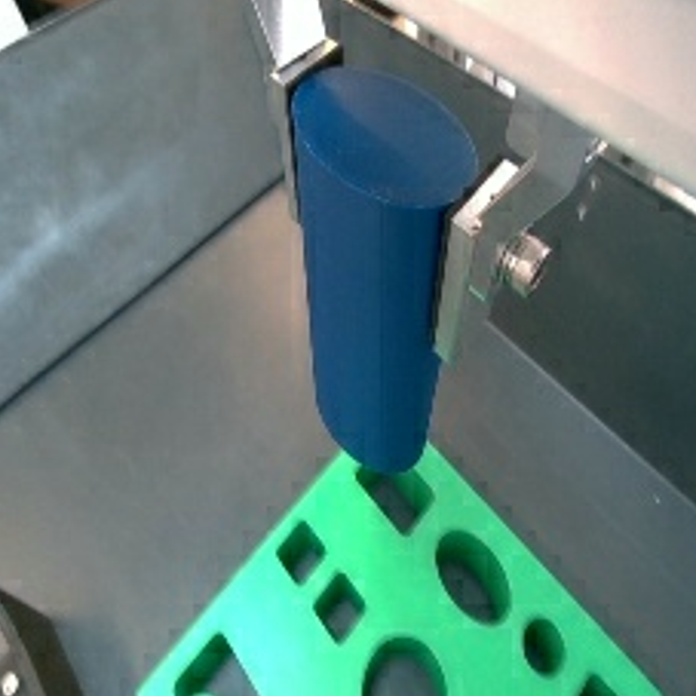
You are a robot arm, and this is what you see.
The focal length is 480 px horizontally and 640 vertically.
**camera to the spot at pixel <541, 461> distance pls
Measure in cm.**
Close to 40.2cm.

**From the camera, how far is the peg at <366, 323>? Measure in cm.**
The peg at <366, 323> sits about 13.4cm away.

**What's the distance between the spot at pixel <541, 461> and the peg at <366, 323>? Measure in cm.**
My estimate is 32.1cm.

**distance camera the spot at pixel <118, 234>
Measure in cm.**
Around 48.5cm.

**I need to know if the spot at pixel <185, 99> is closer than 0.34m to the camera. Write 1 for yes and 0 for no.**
0

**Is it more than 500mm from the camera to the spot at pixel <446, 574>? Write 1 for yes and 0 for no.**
0

